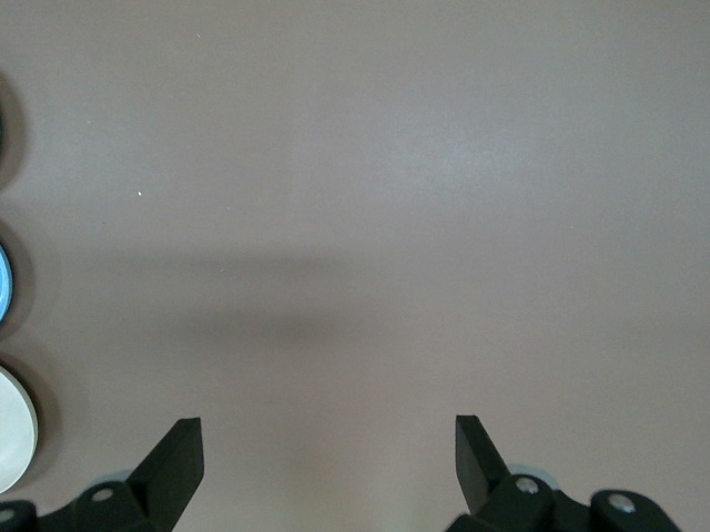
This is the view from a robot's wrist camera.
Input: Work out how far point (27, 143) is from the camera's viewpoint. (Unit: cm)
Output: 55.3 cm
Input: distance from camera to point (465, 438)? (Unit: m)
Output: 0.134 m
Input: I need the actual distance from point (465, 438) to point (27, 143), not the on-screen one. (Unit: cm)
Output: 66.1 cm
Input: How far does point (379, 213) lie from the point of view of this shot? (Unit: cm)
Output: 55.1 cm
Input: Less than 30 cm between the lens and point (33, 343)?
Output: nope
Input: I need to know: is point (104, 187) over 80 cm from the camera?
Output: nope
